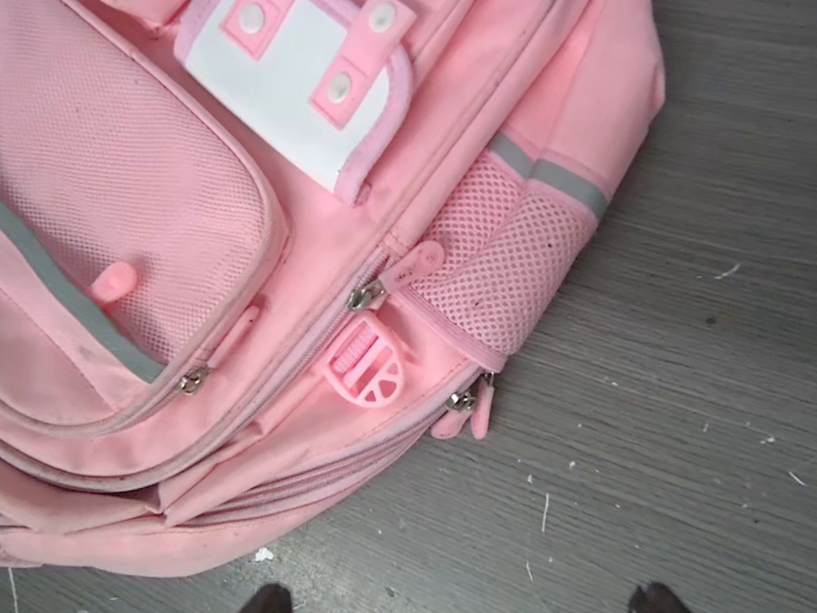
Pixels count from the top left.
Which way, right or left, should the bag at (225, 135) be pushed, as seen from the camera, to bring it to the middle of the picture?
Right
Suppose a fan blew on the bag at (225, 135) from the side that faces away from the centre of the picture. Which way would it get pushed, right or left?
Right
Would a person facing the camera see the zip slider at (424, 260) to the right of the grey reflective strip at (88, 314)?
No
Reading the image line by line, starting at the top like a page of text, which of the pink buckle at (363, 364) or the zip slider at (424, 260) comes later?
The pink buckle
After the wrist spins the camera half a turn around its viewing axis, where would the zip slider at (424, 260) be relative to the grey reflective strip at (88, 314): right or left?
Left
